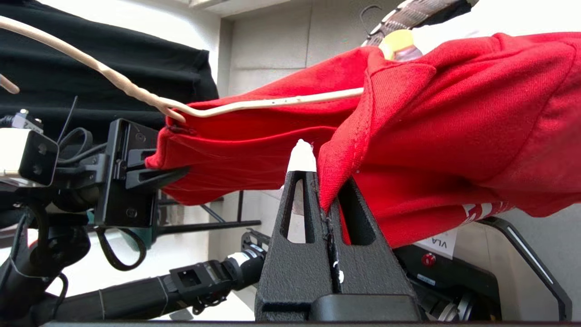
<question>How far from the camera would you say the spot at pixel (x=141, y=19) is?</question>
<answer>52.4 in</answer>
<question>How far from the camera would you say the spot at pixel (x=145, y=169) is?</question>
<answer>10.6 in</answer>
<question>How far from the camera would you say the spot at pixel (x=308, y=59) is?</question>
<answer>49.7 in</answer>
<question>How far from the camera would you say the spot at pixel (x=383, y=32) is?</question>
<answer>24.7 in</answer>
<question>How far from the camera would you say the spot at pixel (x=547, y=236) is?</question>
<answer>27.4 in</answer>
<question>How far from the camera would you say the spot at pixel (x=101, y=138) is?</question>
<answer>25.2 in</answer>
